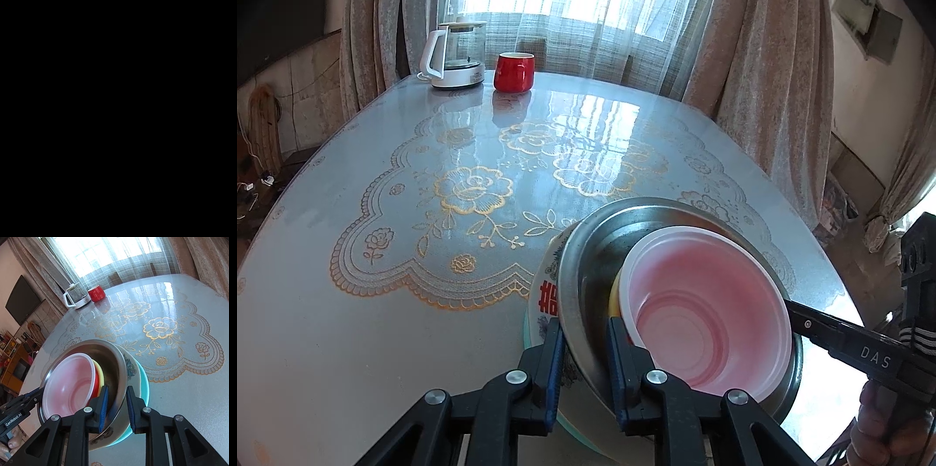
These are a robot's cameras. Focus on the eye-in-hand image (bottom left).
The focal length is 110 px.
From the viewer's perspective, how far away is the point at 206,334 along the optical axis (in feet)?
0.58

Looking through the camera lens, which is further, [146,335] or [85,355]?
[146,335]

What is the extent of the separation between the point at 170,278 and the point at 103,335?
1.843 ft

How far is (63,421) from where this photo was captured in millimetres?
63

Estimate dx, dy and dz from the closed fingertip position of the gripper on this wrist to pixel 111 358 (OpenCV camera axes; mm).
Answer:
(-7, -37, 22)

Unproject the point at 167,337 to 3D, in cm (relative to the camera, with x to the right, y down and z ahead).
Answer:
(11.8, -3.4, 22.3)

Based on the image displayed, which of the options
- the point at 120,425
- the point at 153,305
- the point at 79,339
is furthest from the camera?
the point at 79,339

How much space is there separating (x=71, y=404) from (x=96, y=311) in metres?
0.44

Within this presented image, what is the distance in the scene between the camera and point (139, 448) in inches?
4.24

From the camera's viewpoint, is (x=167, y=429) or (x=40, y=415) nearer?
(x=167, y=429)

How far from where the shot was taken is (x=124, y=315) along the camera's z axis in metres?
0.36

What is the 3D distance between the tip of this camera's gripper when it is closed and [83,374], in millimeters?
77

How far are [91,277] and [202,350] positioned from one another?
1.13 m

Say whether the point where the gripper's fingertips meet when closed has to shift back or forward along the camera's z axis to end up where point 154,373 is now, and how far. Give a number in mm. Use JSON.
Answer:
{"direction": "forward", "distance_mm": 57}

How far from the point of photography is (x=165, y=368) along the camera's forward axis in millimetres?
179

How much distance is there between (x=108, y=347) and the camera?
0.16m

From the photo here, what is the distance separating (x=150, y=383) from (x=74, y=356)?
135 mm

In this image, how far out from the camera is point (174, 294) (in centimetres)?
33.8

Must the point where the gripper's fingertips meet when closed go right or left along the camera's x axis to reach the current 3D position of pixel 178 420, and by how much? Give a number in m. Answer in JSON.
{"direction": "right", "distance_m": 0.041}

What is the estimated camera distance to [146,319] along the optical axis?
0.29 metres

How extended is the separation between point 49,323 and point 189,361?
1.86 m

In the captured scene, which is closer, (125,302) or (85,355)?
(85,355)

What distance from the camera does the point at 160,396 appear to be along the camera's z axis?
0.15m

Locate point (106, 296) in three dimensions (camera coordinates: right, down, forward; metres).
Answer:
(-0.050, -0.338, 0.604)

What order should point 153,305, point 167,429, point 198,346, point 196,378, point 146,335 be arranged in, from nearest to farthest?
1. point 167,429
2. point 196,378
3. point 198,346
4. point 146,335
5. point 153,305

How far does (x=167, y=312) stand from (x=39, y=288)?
1394 millimetres

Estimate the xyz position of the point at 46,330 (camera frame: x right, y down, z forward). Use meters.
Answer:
(-1.185, -0.395, 1.599)
